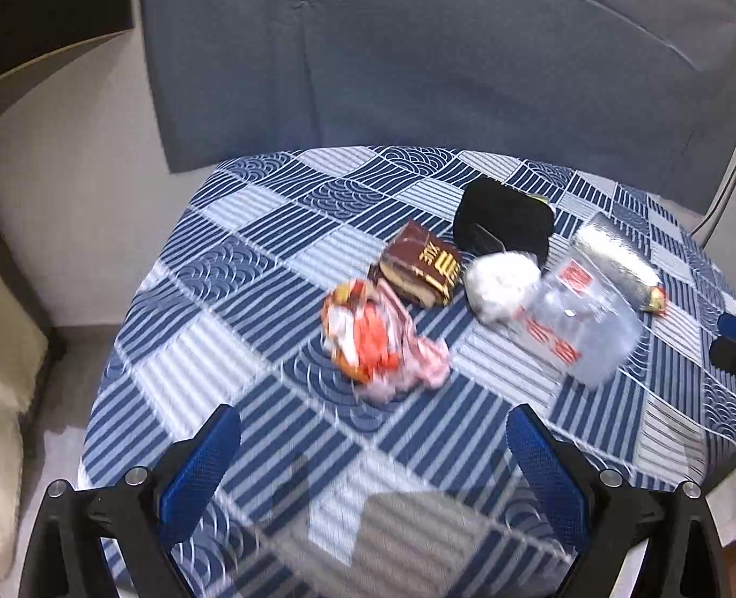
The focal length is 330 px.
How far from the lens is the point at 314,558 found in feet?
0.379

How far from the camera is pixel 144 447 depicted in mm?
148

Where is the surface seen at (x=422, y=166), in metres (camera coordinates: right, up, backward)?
(0.071, 0.174, -0.406)

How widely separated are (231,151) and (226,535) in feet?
1.487

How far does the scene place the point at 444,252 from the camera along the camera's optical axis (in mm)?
243

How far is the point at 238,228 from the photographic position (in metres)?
0.301

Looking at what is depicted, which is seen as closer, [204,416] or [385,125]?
[204,416]

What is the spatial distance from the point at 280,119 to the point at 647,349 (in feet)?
1.600

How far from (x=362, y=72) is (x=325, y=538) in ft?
1.498

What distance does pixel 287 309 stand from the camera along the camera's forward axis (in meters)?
0.228

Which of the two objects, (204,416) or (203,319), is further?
(203,319)

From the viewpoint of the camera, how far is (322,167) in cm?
39.4

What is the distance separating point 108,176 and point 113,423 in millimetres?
462

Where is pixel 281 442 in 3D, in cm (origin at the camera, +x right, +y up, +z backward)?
(-4.6, -7.6, -16.0)

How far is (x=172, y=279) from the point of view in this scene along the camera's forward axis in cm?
24.9

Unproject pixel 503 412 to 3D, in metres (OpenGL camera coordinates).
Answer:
(0.080, -0.067, -0.176)

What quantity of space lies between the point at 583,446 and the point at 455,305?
0.133 m

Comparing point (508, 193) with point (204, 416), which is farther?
point (508, 193)

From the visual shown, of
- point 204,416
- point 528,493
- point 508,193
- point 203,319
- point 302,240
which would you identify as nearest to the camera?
point 528,493

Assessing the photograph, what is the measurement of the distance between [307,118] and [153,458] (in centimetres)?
41.3

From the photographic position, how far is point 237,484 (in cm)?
14.2

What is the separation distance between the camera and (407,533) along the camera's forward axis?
0.126m

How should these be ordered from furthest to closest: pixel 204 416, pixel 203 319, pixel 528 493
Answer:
pixel 203 319
pixel 204 416
pixel 528 493
